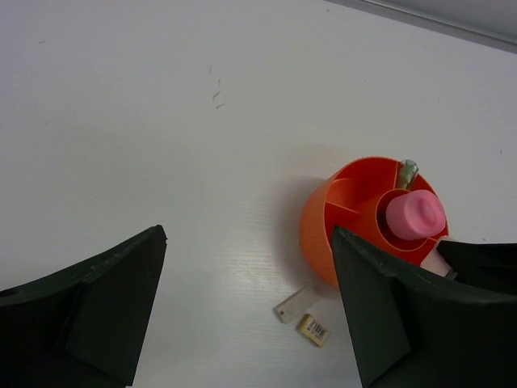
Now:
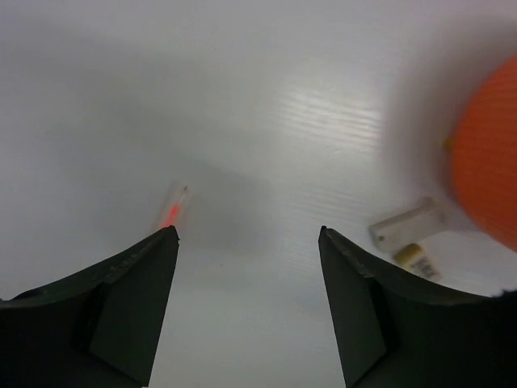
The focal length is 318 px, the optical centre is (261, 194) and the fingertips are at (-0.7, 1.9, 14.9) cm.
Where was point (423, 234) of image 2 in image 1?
[308, 304]
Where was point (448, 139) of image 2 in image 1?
[302, 241]
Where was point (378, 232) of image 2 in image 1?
[279, 309]
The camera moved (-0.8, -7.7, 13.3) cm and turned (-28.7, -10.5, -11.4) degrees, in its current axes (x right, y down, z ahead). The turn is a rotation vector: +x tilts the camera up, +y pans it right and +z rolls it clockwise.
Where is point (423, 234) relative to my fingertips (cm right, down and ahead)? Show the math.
Same point in image 1: (308, 304)
Lens distortion: small
With the camera's turn undone = (308, 304) rotated by (28.7, 10.5, 11.4) degrees = (360, 155)
Disparity in y = 155 - 234 = -79 px
Pixels from centre = 155 - 194 = -39 px
Depth = (focal length × move down - pixels from centre × move ahead) / disparity = (318 × (-7.7) - (-39) × 13.3) / (-79) = (-2448.6 - (-518.7)) / (-79) = -1929.9 / (-79) = 24.4 cm
Right of the camera ≈ 12.6 cm
Down from the camera ≈ 3.1 cm
Offset = (right, down, depth) - fingertips = (12.6, 3.1, 24.4) - (-0.7, 1.9, 14.9) = (13.3, 1.2, 9.5) cm
Between the fingers? no
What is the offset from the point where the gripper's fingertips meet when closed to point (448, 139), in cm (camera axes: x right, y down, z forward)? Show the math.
Same point in image 1: (302, 241)
Lens distortion: small
With the camera's turn undone = (302, 241) rotated by (28.7, 10.5, 11.4) degrees = (374, 90)
Disparity in x = 374 - 448 = -74 px
Pixels from centre = 374 - 261 = 113 px
Depth = (focal length × move right - pixels from centre × move ahead) / disparity = (318 × (-0.8) - 113 × 13.3) / (-74) = (-254.4 - 1502.9) / (-74) = -1757.3 / (-74) = 23.7 cm
Right of the camera ≈ 14.2 cm
Down from the camera ≈ -4.1 cm
Offset = (right, down, depth) - fingertips = (14.2, -4.1, 23.7) - (-0.7, 1.9, 14.9) = (14.9, -6.0, 8.8) cm
Between the fingers? no
